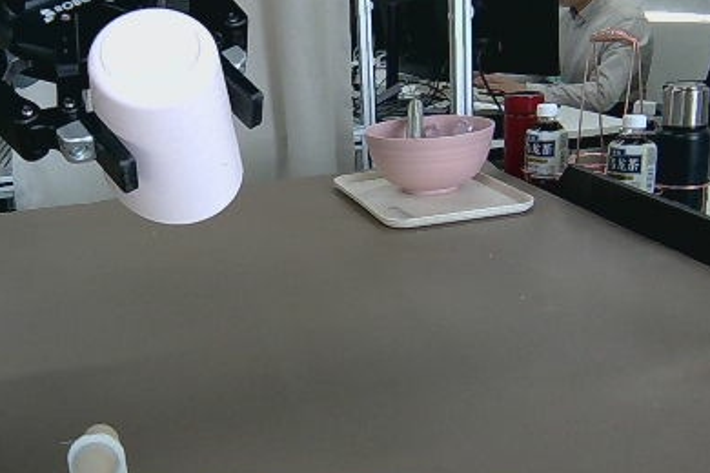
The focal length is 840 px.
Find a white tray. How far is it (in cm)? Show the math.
Pixel: (485, 195)
Edges: (351, 198), (532, 201)
Span in the image = √((532 - 351)² + (201 - 198)²) = 181 px
True span ≈ 25.6 cm
Distance from the camera = focal length × true span / span in the image = 840 × 25.6 / 181 = 118.8 cm
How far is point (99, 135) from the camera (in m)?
0.379
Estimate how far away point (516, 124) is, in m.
1.377
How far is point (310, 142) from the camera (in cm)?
197.8
